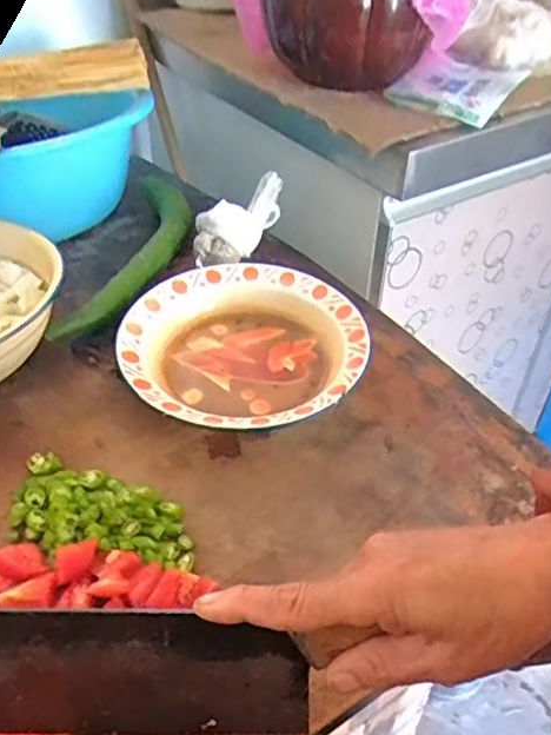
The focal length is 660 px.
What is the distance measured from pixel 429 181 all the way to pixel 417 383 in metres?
0.213

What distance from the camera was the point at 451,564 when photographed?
25.7 centimetres

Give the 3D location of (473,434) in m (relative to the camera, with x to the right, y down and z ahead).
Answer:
(0.165, 0.056, 0.539)

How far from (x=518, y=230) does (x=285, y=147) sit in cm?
31.6

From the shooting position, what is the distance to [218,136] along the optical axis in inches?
38.73

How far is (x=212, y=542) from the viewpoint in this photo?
46.0cm

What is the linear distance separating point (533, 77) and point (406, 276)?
0.859ft

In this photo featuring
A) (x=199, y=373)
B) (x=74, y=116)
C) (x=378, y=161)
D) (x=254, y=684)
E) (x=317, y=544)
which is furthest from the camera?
(x=74, y=116)

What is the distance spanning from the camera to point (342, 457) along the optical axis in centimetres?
52.0

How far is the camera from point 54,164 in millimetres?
728

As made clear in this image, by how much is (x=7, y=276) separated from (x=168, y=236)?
0.570ft

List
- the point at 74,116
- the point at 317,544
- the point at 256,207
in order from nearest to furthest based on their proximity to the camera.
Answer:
1. the point at 317,544
2. the point at 256,207
3. the point at 74,116

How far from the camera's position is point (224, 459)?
514mm

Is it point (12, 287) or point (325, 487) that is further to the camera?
point (12, 287)

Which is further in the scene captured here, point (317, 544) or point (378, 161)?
point (378, 161)

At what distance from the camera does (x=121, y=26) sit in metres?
0.956

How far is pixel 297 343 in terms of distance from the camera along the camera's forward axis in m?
0.607

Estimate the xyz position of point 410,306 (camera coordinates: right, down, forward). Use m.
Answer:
(0.165, -0.072, 0.811)

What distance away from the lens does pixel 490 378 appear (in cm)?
105.0

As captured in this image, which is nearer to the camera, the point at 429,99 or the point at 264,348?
the point at 264,348

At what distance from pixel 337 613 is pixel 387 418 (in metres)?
0.302

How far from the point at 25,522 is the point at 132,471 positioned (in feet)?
0.284

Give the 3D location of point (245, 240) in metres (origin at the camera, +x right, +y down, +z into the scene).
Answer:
(-0.031, -0.132, 0.715)
